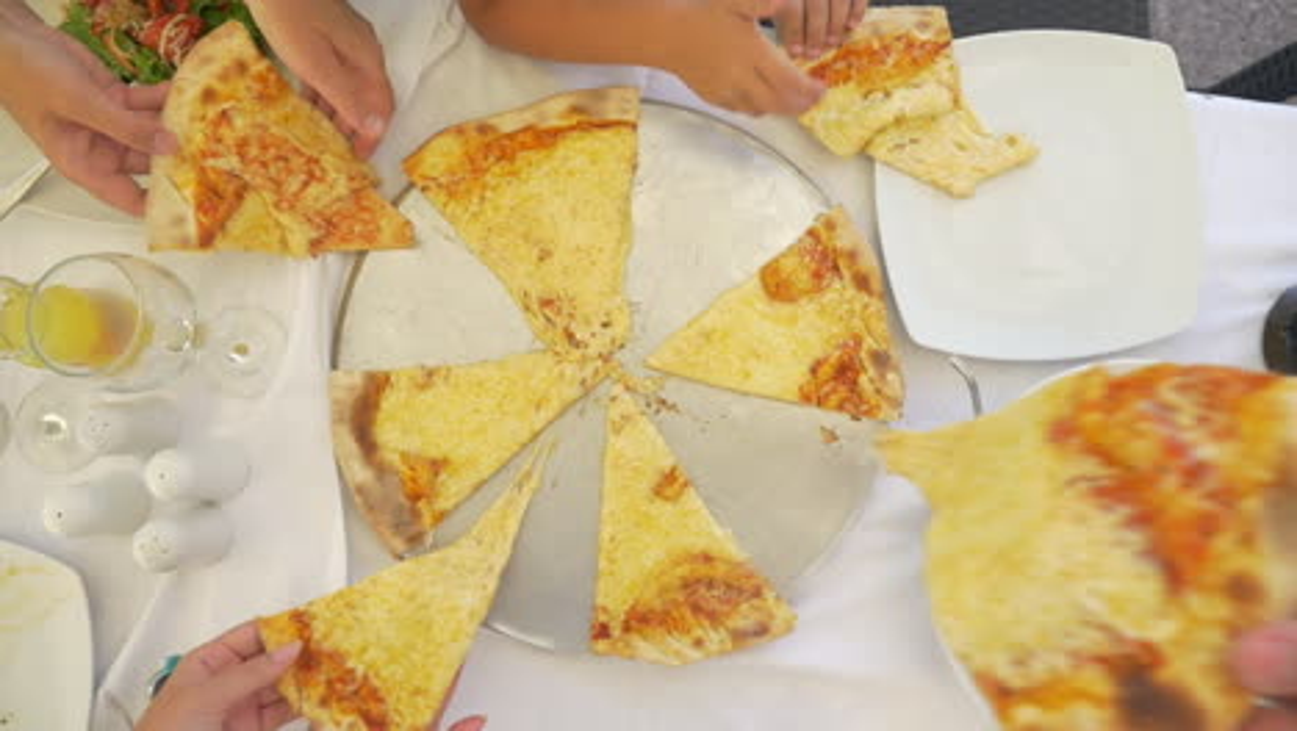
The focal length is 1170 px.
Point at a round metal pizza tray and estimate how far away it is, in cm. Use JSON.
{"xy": [708, 427], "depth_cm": 91.4}
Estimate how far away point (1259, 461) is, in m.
0.668
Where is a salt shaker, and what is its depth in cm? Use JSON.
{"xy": [98, 505], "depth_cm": 85.4}
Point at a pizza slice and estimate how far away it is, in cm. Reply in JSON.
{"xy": [669, 560], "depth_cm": 88.8}
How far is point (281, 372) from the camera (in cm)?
92.5
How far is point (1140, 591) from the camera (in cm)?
67.5
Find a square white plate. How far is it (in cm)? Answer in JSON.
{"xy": [1057, 209], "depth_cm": 88.9}
